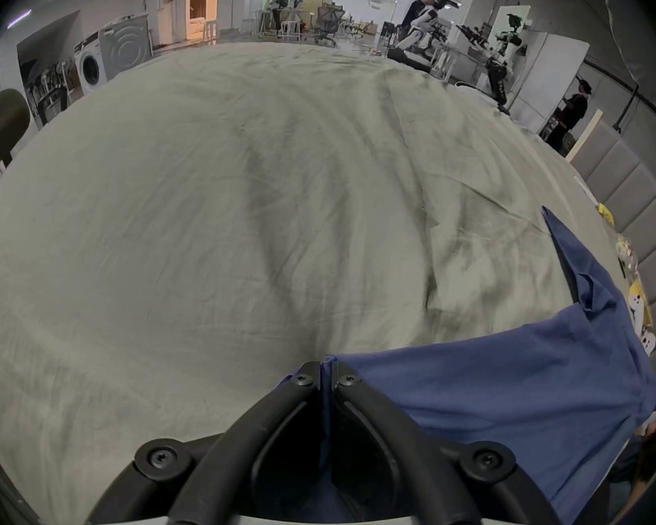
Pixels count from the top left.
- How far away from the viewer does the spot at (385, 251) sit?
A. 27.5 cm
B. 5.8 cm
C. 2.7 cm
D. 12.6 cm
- D.
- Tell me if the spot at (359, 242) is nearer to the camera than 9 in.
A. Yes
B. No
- A.
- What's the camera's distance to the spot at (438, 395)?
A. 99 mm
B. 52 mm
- A.
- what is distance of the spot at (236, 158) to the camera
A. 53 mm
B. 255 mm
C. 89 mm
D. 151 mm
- D.
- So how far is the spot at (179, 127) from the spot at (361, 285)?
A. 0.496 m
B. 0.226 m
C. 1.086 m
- B.
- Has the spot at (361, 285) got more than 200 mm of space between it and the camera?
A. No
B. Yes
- A.
